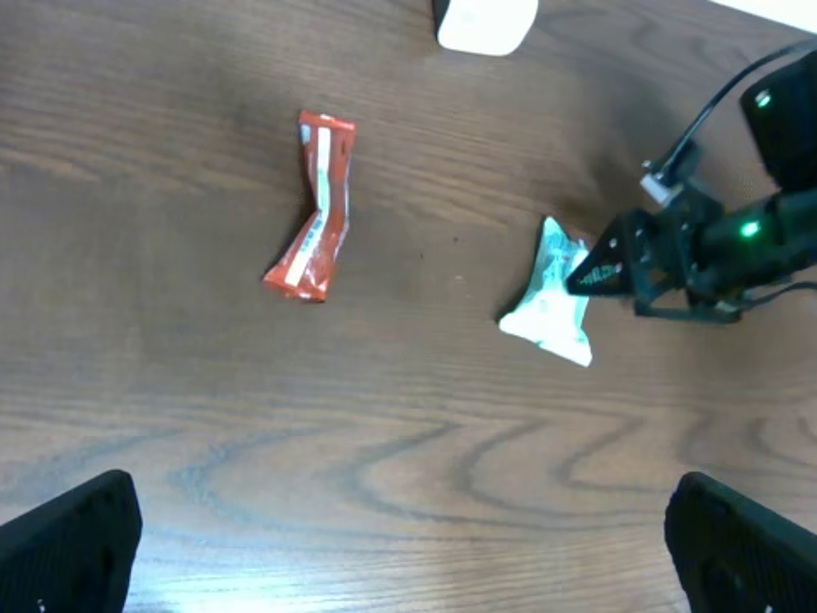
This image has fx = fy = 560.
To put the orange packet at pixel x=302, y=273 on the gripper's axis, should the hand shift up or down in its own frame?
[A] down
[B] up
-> A
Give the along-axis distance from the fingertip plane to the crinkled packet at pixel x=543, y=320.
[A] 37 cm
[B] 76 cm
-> A
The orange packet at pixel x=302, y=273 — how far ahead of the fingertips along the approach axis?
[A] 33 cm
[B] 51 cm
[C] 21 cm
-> A
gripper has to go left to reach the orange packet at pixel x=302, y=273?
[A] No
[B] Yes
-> B
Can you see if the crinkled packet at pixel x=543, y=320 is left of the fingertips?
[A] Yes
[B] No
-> B
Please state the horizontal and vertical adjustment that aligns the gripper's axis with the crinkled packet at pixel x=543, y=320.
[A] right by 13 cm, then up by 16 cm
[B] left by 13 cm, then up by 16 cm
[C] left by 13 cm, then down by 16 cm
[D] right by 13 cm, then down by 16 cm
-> D
